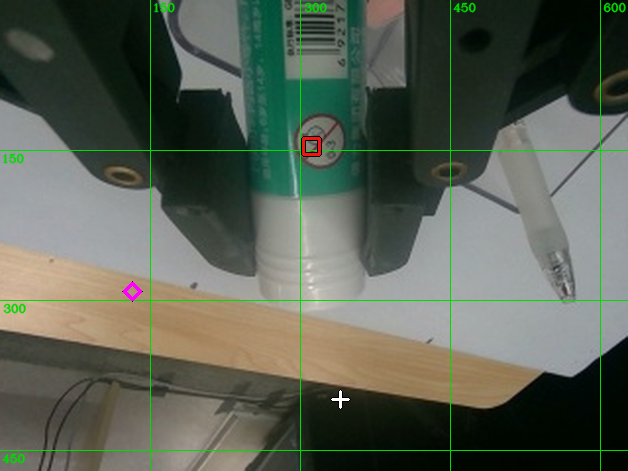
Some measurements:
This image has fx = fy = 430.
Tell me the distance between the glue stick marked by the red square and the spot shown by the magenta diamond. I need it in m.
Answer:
Approximately 0.264 m
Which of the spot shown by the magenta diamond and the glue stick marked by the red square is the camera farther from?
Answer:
The spot shown by the magenta diamond
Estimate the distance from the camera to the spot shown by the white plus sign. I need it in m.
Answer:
Approximately 1.476 m
